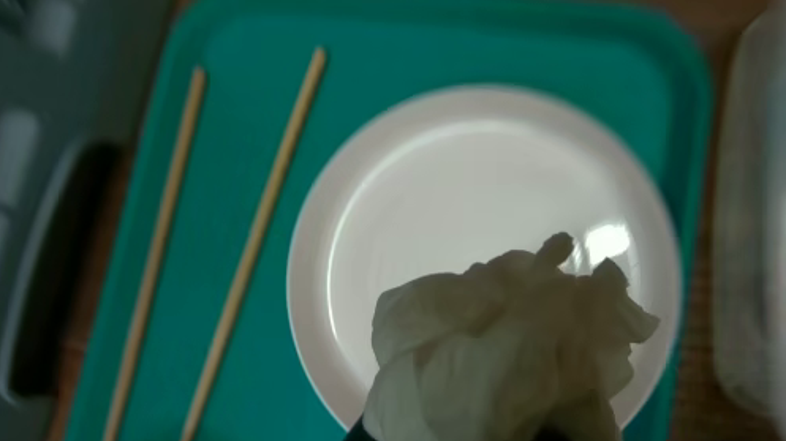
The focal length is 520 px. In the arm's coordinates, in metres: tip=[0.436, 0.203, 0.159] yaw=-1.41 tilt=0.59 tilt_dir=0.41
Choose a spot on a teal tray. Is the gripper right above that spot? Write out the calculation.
Teal tray: pixel (416, 41)
Going straight down, the gripper lands at: (457, 404)
Gap right in the image: about -0.053 m
Gap up in the image: about 0.160 m
Image right, in the arm's axes = (cos(yaw), sin(yaw)) = (cos(-1.41), sin(-1.41)) = (0.160, -0.987)
Image up, in the arm's axes = (-sin(yaw), cos(yaw)) = (0.987, 0.160)
Move = gap right * image right + gap up * image up = -0.053 * (0.160, -0.987) + 0.160 * (0.987, 0.160) = (0.149, 0.078) m
Goal = tip + move = (0.436, 0.203) + (0.149, 0.078) = (0.585, 0.281) m
Distance to move = sqrt(0.149^2 + 0.078^2) = 0.168 m
Lined up (within 0.02 m)? 0.168 >= 0.02, so no
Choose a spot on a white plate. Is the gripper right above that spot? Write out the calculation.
White plate: pixel (483, 169)
Going straight down, the gripper lands at: (457, 404)
Gap right in the image: about -0.014 m, ignoring height (the point only appears right of the landing spot because of the viewpoint)
Gap up in the image: about 0.082 m
Image right, in the arm's axes = (cos(yaw), sin(yaw)) = (cos(-1.41), sin(-1.41)) = (0.160, -0.987)
Image up, in the arm's axes = (-sin(yaw), cos(yaw)) = (0.987, 0.160)
Move = gap right * image right + gap up * image up = -0.014 * (0.160, -0.987) + 0.082 * (0.987, 0.160) = (0.079, 0.027) m
Goal = tip + move = (0.436, 0.203) + (0.079, 0.027) = (0.515, 0.230) m
Distance to move = sqrt(0.079^2 + 0.027^2) = 0.083 m
Lined up (within 0.02 m)? 0.083 >= 0.02, so no
